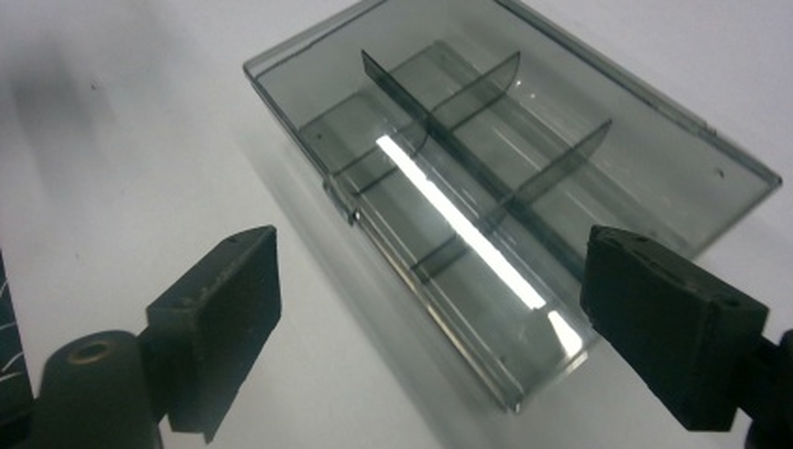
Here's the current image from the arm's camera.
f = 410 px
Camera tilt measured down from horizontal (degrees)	63
